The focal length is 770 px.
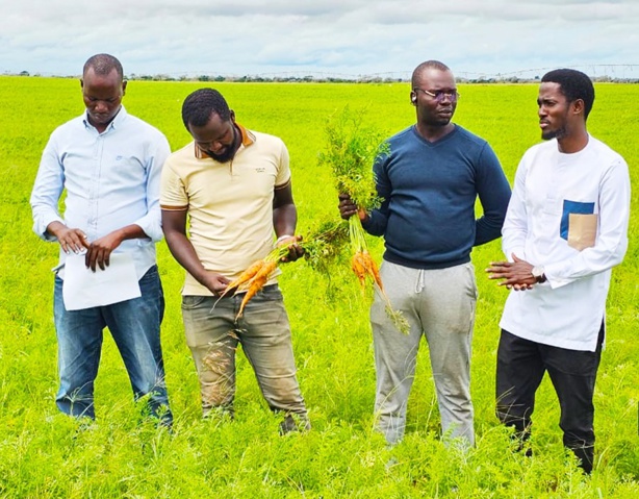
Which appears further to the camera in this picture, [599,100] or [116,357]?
[599,100]

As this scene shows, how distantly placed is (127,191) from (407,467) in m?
2.02

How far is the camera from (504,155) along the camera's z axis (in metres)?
17.2

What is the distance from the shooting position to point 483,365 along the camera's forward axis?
18.7 ft

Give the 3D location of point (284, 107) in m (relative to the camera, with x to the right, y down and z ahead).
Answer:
(-1.51, -6.14, 33.47)

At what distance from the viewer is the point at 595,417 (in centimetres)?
485

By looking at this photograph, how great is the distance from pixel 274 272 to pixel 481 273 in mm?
4870

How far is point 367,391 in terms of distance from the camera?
5043 mm

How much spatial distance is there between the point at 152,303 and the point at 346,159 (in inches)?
52.4

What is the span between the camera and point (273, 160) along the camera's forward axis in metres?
3.99

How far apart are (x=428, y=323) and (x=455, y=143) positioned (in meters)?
0.93

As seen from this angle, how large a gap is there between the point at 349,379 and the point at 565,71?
8.07 ft

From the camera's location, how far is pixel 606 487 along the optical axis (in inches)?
151

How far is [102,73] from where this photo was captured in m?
3.85

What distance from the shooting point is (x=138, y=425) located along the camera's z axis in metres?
4.00

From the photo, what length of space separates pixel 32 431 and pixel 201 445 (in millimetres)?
877

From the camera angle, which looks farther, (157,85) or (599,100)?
(157,85)

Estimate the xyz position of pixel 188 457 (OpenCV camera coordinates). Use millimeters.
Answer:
(-571, 911, 3375)

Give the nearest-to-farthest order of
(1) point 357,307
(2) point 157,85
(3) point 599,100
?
1. (1) point 357,307
2. (3) point 599,100
3. (2) point 157,85

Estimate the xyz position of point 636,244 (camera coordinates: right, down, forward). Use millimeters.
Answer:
(3842, -63, 9352)

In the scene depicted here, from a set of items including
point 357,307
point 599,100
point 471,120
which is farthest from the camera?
point 599,100

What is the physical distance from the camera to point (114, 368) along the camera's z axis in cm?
535
